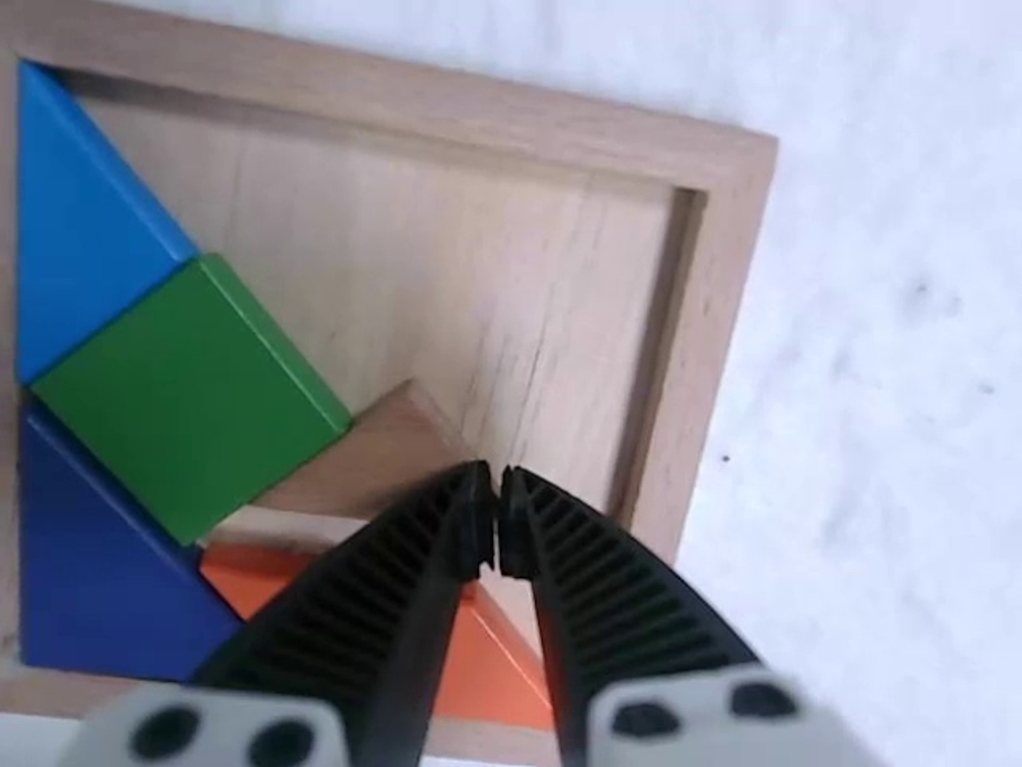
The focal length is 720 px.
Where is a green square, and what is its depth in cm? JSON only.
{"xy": [189, 395], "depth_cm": 11.2}
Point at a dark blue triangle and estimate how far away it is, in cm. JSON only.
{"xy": [118, 603], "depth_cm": 12.2}
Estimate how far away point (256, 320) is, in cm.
11.1
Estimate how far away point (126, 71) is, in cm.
10.2
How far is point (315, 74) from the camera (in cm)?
10.4
